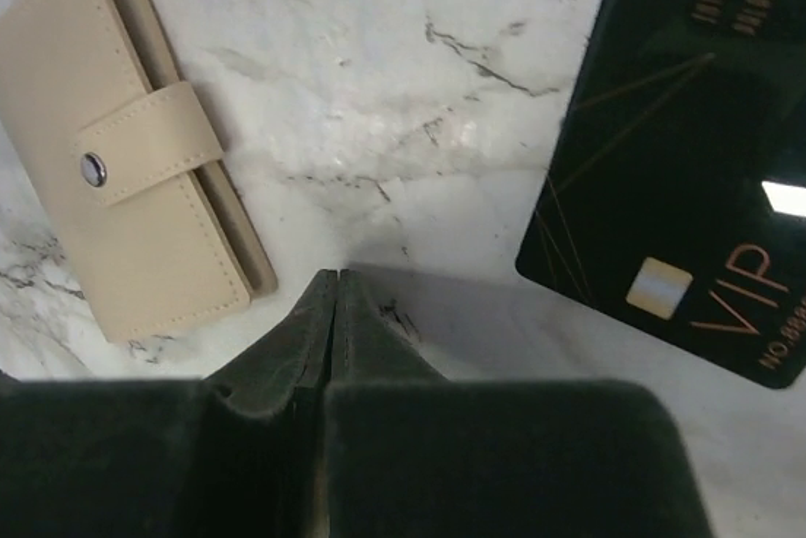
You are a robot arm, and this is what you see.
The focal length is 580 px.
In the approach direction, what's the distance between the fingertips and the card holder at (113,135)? 33mm
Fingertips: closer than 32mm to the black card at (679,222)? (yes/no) no
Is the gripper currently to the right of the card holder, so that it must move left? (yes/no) yes
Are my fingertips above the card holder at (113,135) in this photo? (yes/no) no
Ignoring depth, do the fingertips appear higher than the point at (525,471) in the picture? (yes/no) yes
